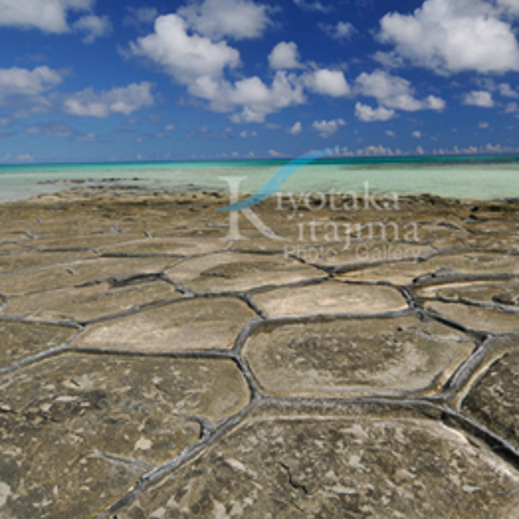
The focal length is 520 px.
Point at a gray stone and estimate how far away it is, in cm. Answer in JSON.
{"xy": [355, 357], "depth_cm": 267.3}
